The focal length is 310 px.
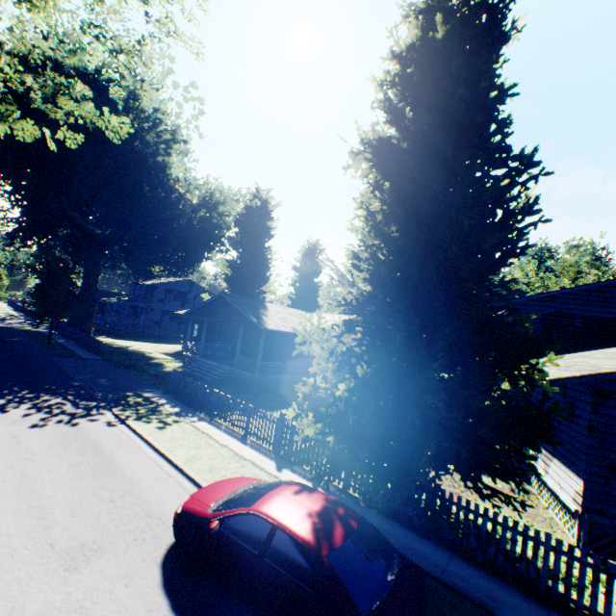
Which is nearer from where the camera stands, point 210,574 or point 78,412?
point 210,574

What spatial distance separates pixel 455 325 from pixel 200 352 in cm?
2314

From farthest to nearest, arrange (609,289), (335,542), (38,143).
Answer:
(38,143) → (609,289) → (335,542)

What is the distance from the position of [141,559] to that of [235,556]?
7.06 feet

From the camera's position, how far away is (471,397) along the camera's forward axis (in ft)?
29.6

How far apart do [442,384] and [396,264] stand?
3.29m

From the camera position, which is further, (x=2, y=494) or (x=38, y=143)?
(x=38, y=143)

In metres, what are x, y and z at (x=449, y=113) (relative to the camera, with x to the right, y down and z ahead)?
(3.94, -5.45, 8.61)

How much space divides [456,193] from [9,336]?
38002mm

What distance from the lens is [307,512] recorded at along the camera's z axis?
533 centimetres

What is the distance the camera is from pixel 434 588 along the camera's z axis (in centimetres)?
611

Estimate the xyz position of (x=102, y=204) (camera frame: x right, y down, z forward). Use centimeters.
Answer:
(-1765, -889, 2645)

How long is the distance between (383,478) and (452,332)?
3786 mm

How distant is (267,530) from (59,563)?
386 cm

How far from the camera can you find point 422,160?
794cm

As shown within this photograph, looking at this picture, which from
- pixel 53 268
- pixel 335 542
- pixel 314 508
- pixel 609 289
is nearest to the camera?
pixel 335 542

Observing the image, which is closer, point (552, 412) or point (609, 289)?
point (552, 412)

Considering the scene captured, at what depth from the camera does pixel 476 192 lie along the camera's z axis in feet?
23.9

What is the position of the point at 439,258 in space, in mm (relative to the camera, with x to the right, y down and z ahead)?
(3048, -1150, 7145)

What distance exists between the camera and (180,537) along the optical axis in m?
6.02

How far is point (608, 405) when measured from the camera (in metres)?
8.54

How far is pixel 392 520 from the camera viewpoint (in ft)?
27.1

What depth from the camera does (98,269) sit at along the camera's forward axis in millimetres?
36000
